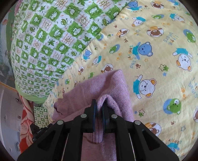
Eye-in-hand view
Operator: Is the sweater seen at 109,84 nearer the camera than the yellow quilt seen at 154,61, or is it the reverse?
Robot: The yellow quilt.
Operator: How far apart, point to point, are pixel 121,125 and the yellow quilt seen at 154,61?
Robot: 0.093 m.
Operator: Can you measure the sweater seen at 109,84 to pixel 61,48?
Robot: 0.214 m.
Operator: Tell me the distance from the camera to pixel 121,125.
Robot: 0.063 m.
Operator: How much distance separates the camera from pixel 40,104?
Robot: 0.646 m.
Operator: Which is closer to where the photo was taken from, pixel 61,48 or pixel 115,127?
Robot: Pixel 115,127.
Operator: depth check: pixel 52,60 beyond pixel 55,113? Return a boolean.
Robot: False
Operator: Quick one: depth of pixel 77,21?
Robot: 0.156 m.
